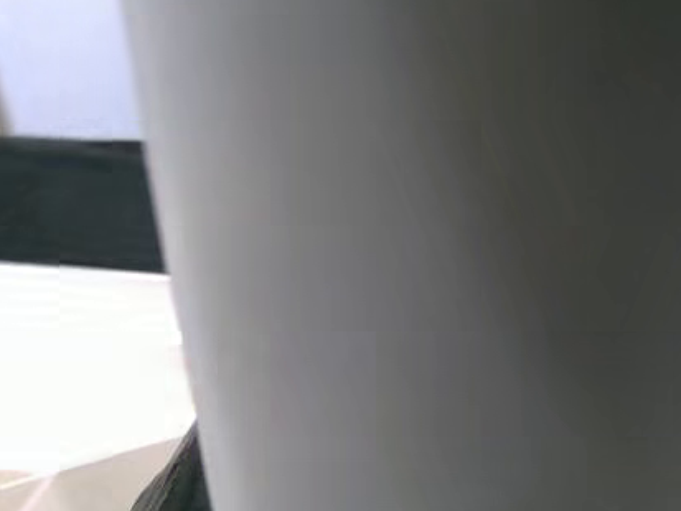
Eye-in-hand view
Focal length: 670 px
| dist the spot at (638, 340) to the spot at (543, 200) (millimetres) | 12 |
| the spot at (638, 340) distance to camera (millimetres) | 44 |
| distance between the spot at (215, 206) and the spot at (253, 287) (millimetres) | 7 |
